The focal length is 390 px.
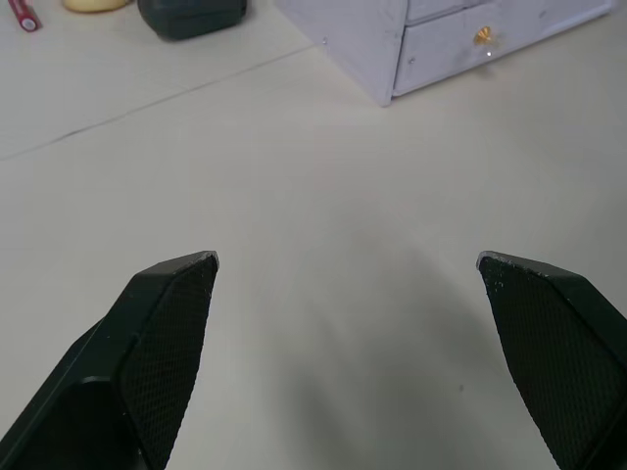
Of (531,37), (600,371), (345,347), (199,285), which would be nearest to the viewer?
(600,371)

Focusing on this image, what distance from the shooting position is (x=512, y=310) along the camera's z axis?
0.085 m

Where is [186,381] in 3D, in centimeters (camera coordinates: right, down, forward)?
(-2.5, 3.0, 7.7)

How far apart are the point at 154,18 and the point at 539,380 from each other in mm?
390

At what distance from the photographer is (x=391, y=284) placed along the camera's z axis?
0.668 feet

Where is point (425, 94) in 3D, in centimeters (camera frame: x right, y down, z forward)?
(8.9, -10.9, 30.3)

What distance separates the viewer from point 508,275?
86 millimetres

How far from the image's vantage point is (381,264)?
0.213 meters

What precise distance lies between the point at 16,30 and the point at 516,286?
49.4 centimetres

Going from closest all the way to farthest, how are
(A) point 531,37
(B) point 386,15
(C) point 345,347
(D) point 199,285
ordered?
(D) point 199,285 → (C) point 345,347 → (B) point 386,15 → (A) point 531,37

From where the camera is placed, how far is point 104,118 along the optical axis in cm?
30.1

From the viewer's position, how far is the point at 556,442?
6.9cm

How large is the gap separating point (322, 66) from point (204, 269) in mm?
291

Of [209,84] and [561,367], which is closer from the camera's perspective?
[561,367]

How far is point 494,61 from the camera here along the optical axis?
0.325 m

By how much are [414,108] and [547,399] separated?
0.850 ft

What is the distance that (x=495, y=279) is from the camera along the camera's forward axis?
0.301ft

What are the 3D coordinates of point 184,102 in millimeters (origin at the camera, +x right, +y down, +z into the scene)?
(-105, -107, 316)

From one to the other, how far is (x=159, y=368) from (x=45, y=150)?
0.289 metres

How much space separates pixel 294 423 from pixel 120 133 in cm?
24.6

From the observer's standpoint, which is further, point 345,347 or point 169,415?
point 345,347

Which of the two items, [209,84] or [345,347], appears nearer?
[345,347]

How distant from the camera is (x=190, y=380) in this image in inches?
3.15
